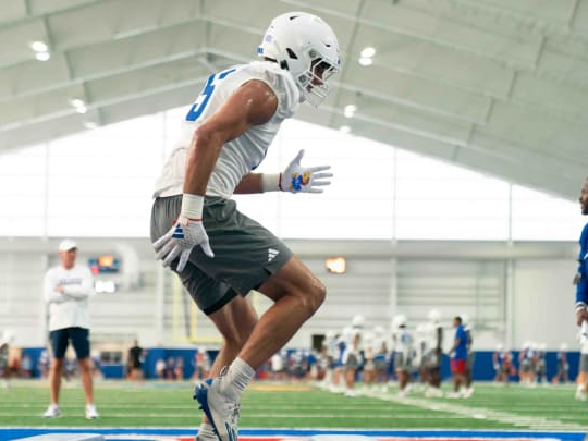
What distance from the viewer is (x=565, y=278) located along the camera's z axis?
41884mm

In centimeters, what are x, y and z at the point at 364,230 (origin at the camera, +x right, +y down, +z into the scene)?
(268, 37, 4101)

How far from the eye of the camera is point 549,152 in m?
32.5

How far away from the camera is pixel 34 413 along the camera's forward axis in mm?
11546

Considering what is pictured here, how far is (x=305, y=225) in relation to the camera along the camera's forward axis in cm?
4059

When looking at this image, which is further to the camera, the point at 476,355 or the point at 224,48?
the point at 476,355

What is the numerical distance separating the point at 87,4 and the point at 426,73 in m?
8.52

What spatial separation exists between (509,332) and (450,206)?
5509 mm

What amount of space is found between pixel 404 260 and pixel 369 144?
477 centimetres

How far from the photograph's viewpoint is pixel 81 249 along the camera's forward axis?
132ft

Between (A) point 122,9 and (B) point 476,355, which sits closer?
(A) point 122,9

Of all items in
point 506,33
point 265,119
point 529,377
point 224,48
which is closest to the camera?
point 265,119

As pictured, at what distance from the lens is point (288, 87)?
4661mm

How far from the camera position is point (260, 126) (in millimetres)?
4747

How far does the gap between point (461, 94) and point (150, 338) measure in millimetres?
16998

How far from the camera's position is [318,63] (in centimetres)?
485

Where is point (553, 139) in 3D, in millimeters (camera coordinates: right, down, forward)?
(7531, -2337, 31081)

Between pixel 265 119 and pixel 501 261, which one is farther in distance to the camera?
pixel 501 261

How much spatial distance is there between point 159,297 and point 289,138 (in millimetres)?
7815

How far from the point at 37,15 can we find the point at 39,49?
258cm

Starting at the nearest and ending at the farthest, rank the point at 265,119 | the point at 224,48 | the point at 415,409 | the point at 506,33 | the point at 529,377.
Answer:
1. the point at 265,119
2. the point at 415,409
3. the point at 506,33
4. the point at 224,48
5. the point at 529,377

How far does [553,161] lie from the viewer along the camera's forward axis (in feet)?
112

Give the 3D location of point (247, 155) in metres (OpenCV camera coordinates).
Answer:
(-0.21, -0.29, 4.82)
